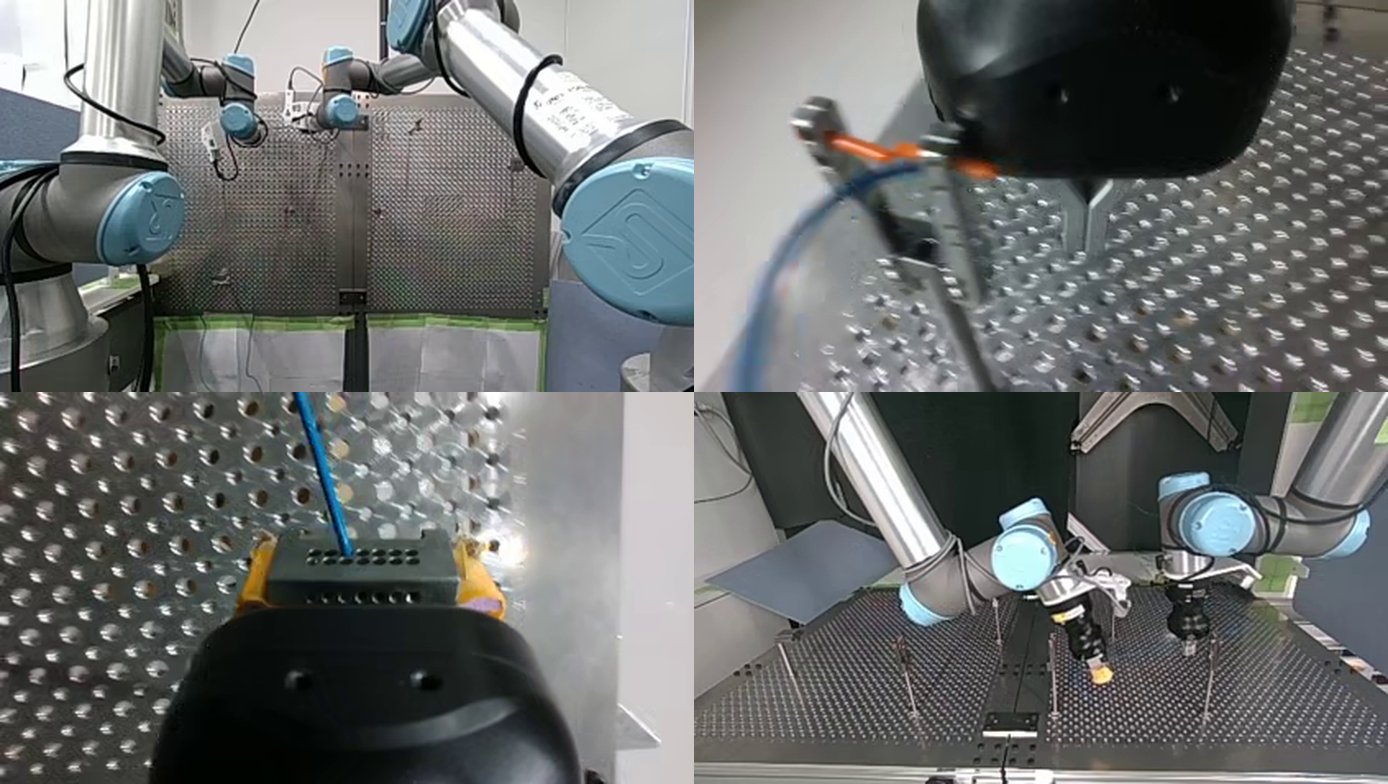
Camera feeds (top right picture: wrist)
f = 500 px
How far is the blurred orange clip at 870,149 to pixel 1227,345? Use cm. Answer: 19.9
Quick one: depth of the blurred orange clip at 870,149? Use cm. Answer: 9.3
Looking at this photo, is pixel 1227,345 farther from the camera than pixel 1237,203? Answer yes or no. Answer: no
